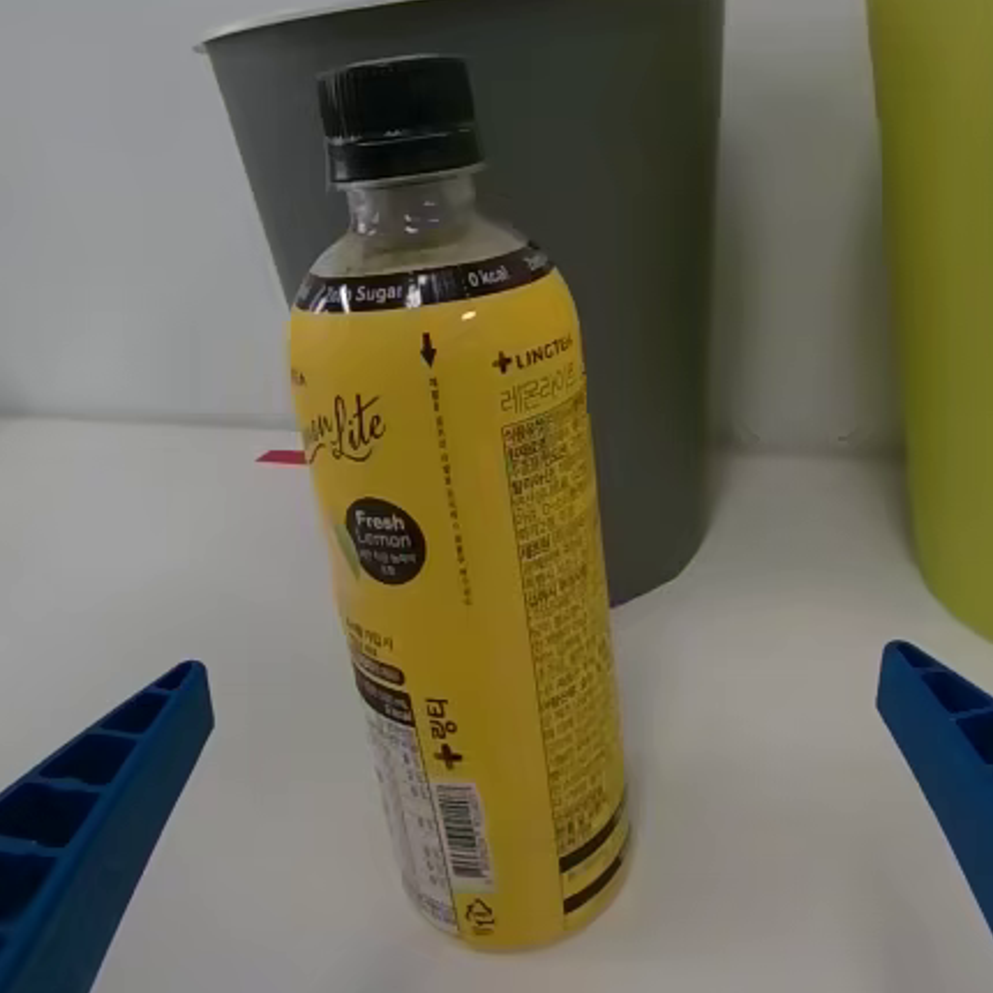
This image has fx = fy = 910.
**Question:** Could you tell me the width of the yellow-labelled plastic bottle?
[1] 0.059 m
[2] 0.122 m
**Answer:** 1

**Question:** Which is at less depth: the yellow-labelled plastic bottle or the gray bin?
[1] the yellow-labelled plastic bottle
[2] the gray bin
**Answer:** 1

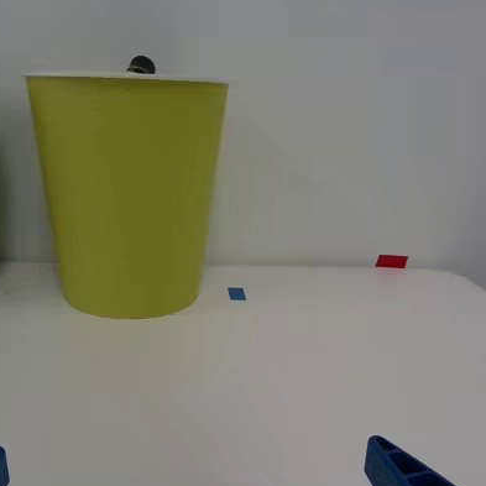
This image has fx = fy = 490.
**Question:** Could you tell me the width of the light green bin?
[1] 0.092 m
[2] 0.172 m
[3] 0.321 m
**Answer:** 2

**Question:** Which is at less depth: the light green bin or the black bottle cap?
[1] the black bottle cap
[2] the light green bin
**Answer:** 2

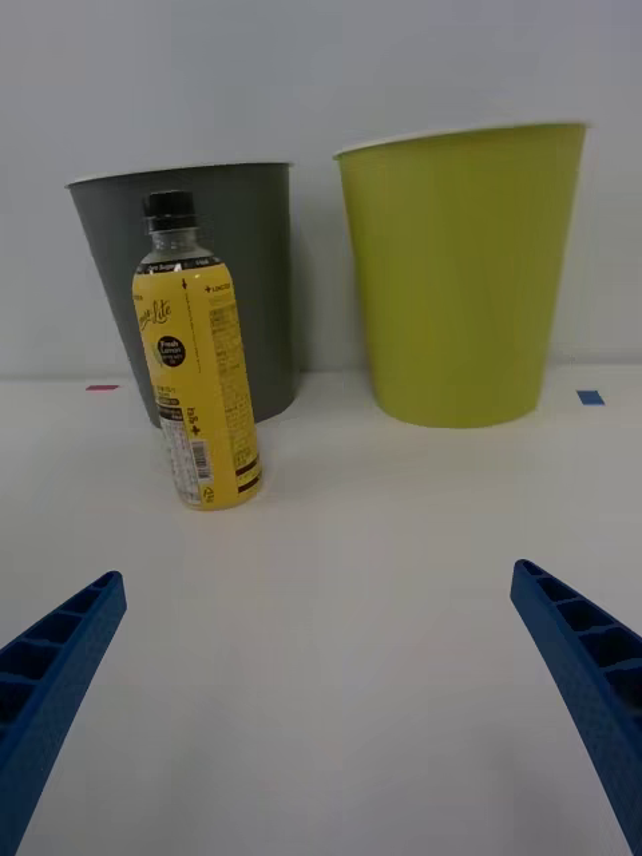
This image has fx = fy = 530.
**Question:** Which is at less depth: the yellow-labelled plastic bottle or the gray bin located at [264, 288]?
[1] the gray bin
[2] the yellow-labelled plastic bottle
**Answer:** 2

